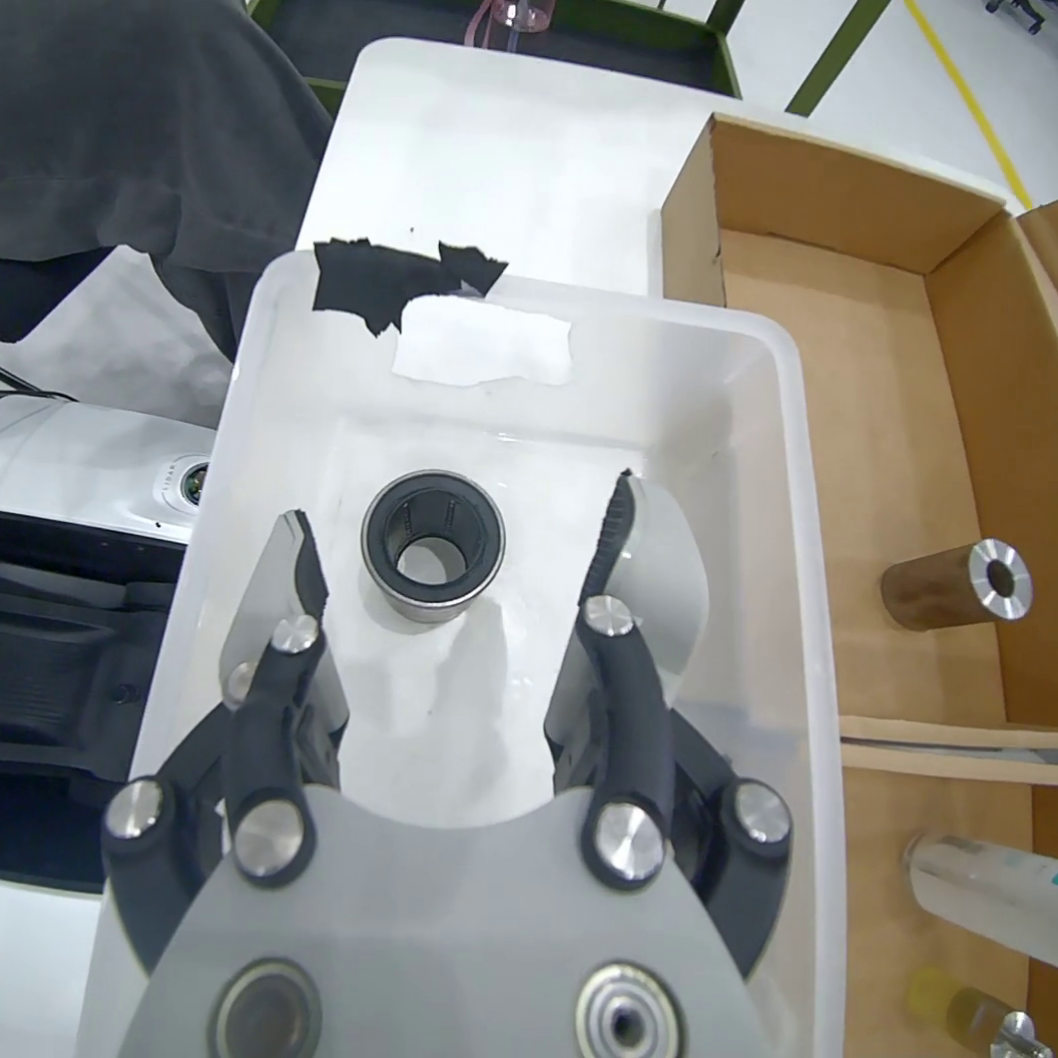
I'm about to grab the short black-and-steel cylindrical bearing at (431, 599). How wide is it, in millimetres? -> 52
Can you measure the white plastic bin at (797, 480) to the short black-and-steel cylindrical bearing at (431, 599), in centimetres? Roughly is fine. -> 13
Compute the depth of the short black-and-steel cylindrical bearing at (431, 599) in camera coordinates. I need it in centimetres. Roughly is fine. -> 17
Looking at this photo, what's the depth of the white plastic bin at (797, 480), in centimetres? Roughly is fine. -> 16
